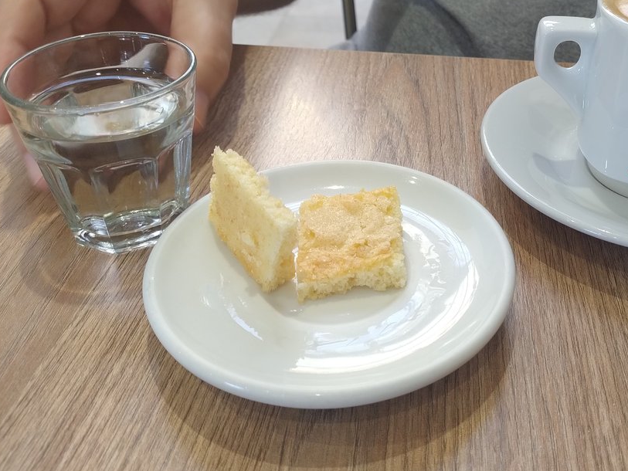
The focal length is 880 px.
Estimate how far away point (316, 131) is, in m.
0.43
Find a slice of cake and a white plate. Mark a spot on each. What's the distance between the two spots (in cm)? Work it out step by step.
Slice of cake: pixel (252, 220), depth ≈ 32.3 cm
White plate: pixel (334, 323), depth ≈ 30.6 cm
Offset in the image plane ≈ 4.7 cm
Depth offset = 32.3 - 30.6 = 1.7 cm
Straight-line distance = √(offset in the image plane² + depth offset²) = √(4.7² + 1.7²) = 5.0 cm
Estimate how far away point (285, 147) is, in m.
0.42
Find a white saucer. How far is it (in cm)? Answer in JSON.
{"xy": [616, 219], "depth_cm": 35.8}
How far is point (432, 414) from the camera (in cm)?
28.6
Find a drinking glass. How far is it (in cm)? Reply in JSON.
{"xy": [110, 131], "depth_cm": 34.5}
